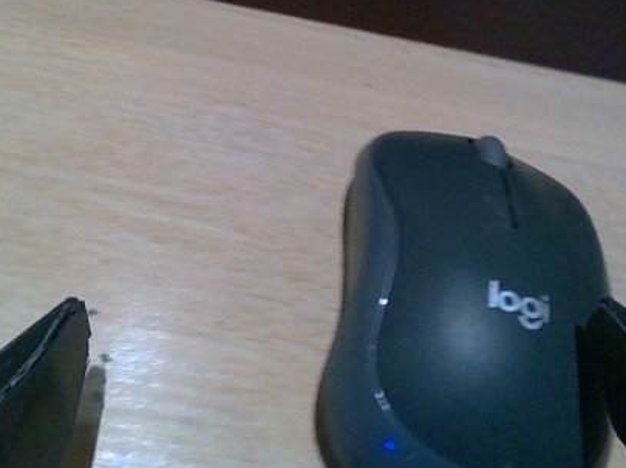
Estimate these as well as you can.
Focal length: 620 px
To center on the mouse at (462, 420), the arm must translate right.
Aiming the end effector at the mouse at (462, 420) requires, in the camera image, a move down.
